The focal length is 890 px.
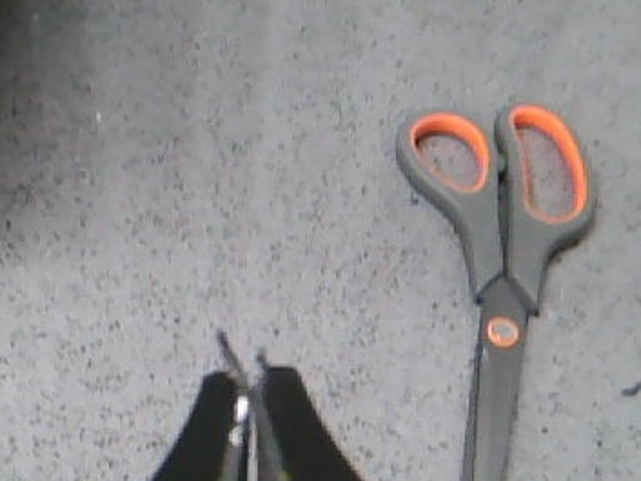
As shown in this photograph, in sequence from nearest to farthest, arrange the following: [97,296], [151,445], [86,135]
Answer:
1. [151,445]
2. [97,296]
3. [86,135]

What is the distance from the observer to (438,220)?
354 mm

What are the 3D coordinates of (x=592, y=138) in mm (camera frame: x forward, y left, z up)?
(392, -116, 44)

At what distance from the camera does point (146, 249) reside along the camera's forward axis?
0.33 metres

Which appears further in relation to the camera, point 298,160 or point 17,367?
point 298,160

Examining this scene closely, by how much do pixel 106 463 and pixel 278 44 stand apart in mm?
212

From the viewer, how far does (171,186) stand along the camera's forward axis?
1.141ft

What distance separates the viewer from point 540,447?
301 millimetres

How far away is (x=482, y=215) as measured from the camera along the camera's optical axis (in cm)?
34.5

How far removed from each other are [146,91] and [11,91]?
0.06 metres

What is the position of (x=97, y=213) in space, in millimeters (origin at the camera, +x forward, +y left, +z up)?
(335, 86, 10)

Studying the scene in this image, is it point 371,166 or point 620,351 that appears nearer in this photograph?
point 620,351

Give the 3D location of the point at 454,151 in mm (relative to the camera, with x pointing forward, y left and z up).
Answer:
(378, -56, 38)

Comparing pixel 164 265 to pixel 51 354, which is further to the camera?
pixel 164 265

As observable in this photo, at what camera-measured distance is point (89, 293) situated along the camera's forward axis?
31.3 cm

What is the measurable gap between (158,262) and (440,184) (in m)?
0.11

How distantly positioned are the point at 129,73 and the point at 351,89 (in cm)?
9.8

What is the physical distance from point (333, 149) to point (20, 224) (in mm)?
130

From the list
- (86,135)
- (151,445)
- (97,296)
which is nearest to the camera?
(151,445)

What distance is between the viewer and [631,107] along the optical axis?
0.41 metres

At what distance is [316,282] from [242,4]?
16.3 centimetres

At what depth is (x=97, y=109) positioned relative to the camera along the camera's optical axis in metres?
0.37

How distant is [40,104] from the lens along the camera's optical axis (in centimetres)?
36.5
